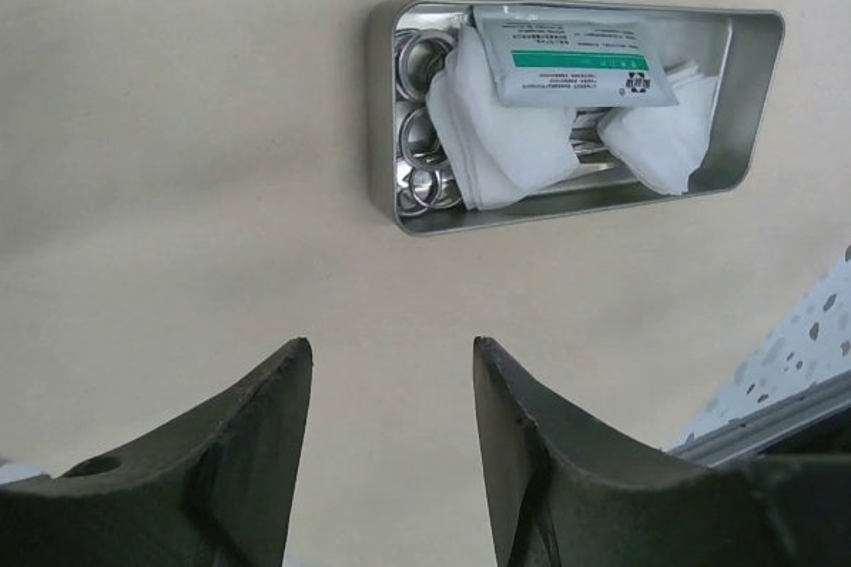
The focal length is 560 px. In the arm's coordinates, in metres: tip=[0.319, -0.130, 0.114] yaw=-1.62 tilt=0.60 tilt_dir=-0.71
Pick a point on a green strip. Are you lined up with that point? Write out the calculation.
Green strip: pixel (523, 59)
Going straight down, the gripper lands at: (311, 231)
Gap right in the picture: about 0.086 m
Gap up in the picture: about 0.067 m
Picture right, in the arm's axes = (cos(yaw), sin(yaw)) = (cos(-1.62), sin(-1.62)) = (-0.049, -0.999)
Picture up, in the arm's axes = (-sin(yaw), cos(yaw)) = (0.999, -0.049)
Move = gap right * picture right + gap up * picture up = 0.086 * (-0.049, -0.999) + 0.067 * (0.999, -0.049) = (0.063, -0.089) m
Target = tip + move = (0.319, -0.130) + (0.063, -0.089) = (0.382, -0.219) m
Distance to move = sqrt(0.063^2 + (-0.089)^2) = 0.109 m
Lined up (within 0.02 m)? 0.109 >= 0.02, so no
